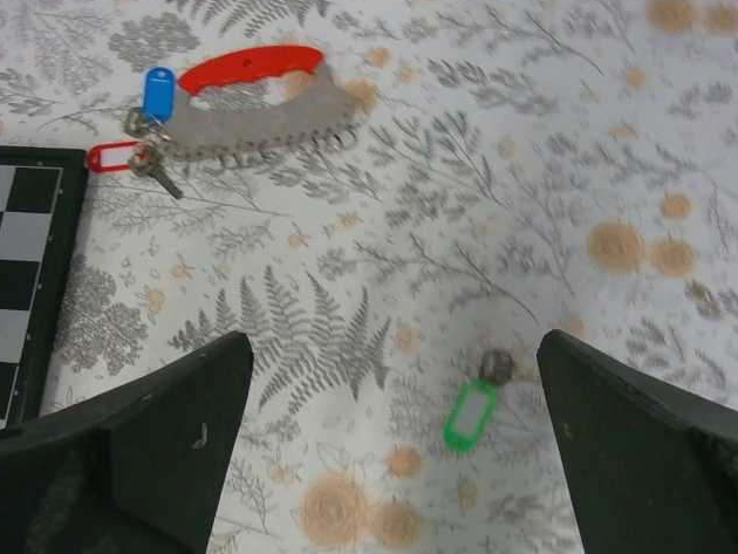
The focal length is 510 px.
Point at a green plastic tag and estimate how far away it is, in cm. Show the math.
Location: (477, 402)
Endpoints: (453, 451), (486, 382)
Size in pixels = √((486 - 453)² + (451 - 382)²) = 76 px
Actual size ≈ 5.0 cm
Depth = focal length × actual size / size in pixels = 510 × 5.0 / 76 = 33.6 cm
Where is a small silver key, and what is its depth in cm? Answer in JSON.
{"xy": [145, 158], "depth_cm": 38.9}
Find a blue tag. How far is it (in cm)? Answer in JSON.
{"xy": [159, 82], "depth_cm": 40.0}
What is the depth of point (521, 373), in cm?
34.6
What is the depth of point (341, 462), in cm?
33.9
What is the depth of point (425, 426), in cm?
34.1
